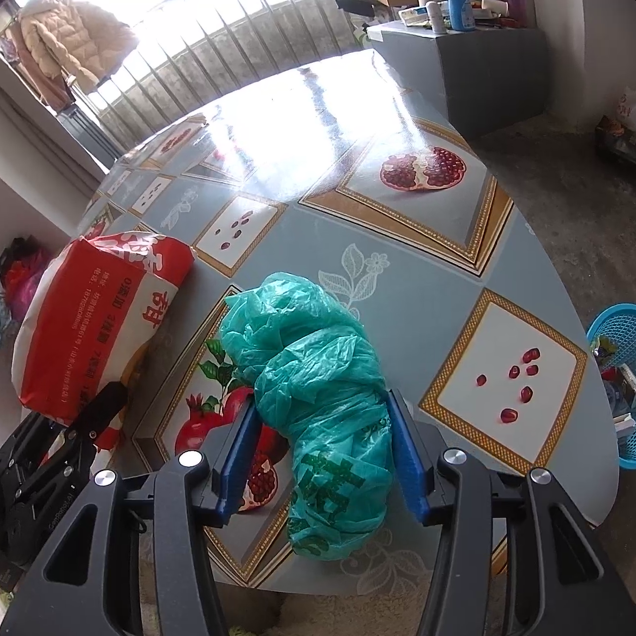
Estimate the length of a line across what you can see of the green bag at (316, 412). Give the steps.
Real span ≈ 4.3 cm
Edge pixels: (272, 428), (386, 388)
Span in pixels = √((386 - 272)² + (428 - 388)²) = 121 px
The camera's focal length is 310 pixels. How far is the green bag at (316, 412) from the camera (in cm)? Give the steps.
Distance = focal length · real span / span in pixels = 310 · 4.3 / 121 = 11.0 cm
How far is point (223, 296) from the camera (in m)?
0.19
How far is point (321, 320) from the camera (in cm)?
11.6
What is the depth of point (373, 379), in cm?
10.5
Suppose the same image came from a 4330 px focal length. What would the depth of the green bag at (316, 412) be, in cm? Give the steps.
Distance = focal length · real span / span in pixels = 4330 · 4.3 / 121 = 153.9 cm
